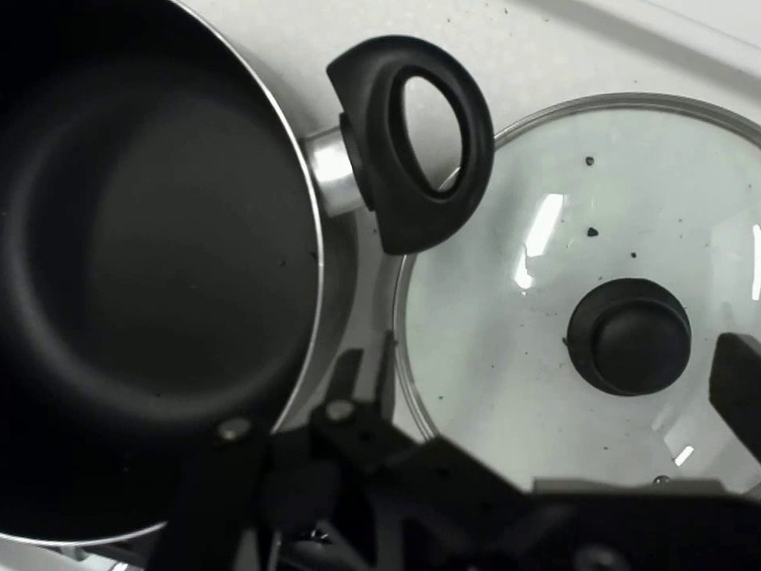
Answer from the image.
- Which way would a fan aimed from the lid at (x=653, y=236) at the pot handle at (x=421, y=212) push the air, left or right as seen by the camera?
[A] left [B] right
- A
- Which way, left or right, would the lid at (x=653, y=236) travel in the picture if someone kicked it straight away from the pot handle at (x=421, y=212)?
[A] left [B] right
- B
